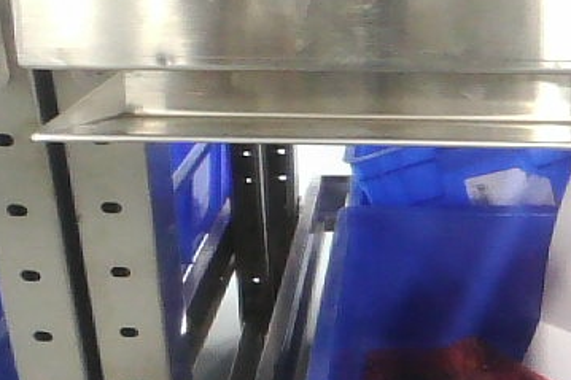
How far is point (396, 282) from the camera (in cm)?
93.6
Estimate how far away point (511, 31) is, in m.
0.295
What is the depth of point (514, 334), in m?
0.932
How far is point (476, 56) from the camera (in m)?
0.299
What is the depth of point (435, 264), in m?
0.920
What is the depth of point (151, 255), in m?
0.509
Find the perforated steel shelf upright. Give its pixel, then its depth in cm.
(80, 301), 51.6 cm
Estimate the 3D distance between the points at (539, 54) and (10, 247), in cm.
37.2
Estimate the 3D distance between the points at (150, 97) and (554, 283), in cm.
67.4
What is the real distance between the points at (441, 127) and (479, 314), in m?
0.652
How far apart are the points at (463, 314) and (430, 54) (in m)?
0.699
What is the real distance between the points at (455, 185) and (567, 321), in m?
0.201
